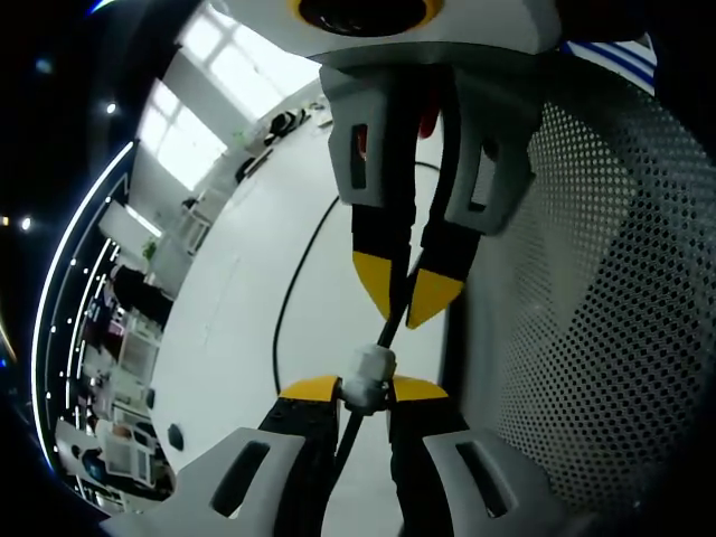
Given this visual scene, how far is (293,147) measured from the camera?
3.161 feet

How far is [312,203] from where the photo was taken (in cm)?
53.4

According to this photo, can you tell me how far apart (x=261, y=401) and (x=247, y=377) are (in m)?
0.062

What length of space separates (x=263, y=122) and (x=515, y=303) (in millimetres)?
2853

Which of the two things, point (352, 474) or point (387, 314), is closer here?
point (387, 314)

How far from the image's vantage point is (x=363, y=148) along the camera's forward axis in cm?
8.7

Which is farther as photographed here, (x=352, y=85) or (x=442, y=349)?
(x=442, y=349)

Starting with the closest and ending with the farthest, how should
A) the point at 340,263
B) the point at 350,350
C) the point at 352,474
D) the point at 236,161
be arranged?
the point at 352,474 < the point at 350,350 < the point at 340,263 < the point at 236,161

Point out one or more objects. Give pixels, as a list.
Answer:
- white cable gland (367, 367)

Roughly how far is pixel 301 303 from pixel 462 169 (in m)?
0.346

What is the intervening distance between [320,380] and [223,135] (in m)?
3.256

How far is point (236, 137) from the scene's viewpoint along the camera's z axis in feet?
7.442

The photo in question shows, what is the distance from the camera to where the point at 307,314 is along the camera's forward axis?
35.5 cm

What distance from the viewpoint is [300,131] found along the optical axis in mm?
1097

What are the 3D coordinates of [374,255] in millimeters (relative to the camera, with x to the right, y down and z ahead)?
(5, -7, 104)

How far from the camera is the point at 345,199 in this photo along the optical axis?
0.098 meters

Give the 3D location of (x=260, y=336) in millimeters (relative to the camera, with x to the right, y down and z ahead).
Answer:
(-185, 118, 390)

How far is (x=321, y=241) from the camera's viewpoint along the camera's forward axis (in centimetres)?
43.3
